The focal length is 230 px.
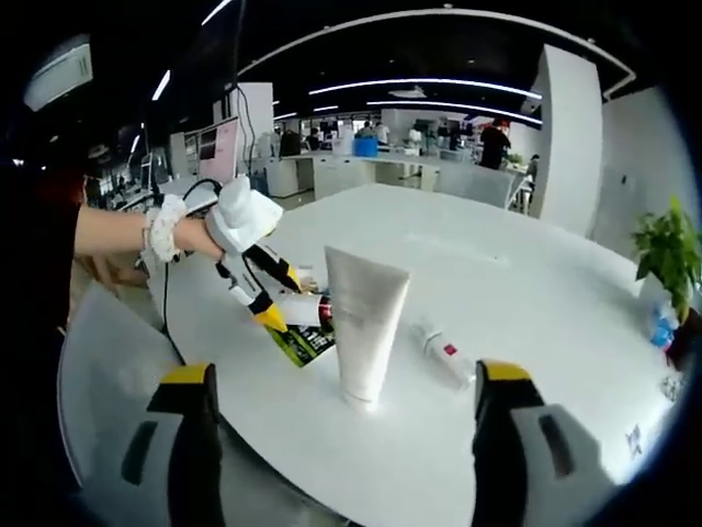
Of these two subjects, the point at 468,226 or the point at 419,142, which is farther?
the point at 419,142

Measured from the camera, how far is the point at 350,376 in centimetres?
19.0

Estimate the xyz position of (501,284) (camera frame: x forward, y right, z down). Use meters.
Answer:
(0.402, 0.324, 0.047)

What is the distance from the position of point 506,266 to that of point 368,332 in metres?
0.486

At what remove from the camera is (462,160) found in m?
2.728

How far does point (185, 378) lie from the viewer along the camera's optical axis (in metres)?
0.073

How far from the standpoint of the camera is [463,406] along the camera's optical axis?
20.6cm

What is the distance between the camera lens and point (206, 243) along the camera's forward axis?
0.242 metres

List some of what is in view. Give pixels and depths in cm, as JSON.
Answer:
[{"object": "small bottle", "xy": [442, 354], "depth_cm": 24.9}, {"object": "white tube", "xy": [362, 324], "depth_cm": 15.4}]

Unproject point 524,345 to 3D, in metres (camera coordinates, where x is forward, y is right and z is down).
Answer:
(0.264, 0.279, 0.130)

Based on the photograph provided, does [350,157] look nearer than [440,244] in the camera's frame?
No

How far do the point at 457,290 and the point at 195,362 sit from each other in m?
0.463

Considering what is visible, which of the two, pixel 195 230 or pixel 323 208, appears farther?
pixel 323 208

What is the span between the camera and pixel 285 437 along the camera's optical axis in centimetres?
18.7

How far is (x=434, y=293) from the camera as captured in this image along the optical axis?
0.396 m

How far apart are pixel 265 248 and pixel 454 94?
588.0cm

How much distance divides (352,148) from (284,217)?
2.493m

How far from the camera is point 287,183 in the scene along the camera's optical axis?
3.643 m
